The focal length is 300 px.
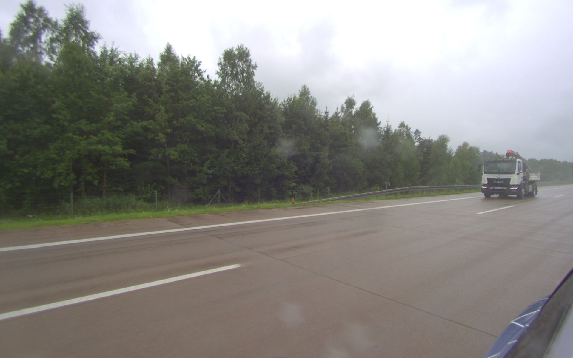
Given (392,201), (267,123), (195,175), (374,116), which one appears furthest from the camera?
(374,116)

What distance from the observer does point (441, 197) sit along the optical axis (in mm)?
21606

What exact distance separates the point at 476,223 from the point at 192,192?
73.0 feet

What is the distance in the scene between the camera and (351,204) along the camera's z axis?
16.1 meters

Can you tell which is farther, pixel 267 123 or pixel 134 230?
pixel 267 123

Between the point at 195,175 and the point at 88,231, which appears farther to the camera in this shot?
the point at 195,175

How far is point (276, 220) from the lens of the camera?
9.97 m

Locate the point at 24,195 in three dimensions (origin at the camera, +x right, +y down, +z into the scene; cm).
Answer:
(-1725, 127, 1977)

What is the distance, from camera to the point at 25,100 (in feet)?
65.0

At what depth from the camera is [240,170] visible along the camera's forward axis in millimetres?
27379

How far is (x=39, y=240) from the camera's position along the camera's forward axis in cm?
660

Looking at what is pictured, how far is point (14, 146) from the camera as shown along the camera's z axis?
64.8 feet

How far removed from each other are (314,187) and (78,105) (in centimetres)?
2243

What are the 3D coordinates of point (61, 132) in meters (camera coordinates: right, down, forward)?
(-15.36, -2.84, 20.54)

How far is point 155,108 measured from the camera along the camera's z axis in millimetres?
25893

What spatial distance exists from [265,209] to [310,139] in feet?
82.1

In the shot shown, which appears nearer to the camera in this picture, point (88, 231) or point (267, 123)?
point (88, 231)

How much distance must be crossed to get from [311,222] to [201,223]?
3496 millimetres

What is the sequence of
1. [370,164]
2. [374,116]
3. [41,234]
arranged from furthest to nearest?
1. [374,116]
2. [370,164]
3. [41,234]

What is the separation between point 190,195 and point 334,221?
20326mm

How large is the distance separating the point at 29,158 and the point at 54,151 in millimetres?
1396

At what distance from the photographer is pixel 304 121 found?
39.4m

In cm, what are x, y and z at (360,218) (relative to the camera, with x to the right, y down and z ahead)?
(277, 147, 1053)
